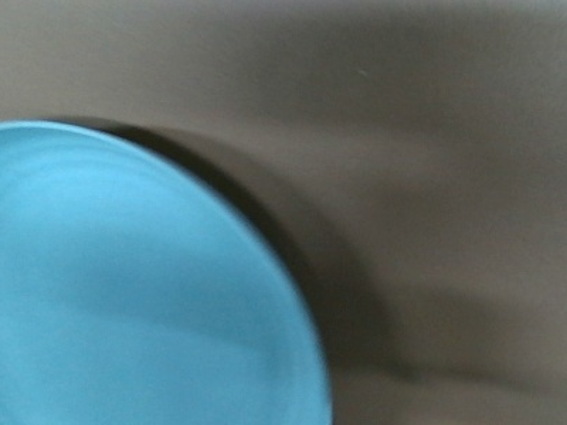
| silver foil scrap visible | nope |
| the blue plate at pixel (x=101, y=344) camera depth (centimetres) | 24.8 |
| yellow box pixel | not in this picture |
| 3D dist the spot at (x=158, y=339) to the spot at (x=363, y=179) (centimetres) | 11.5 |
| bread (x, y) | not in this picture |
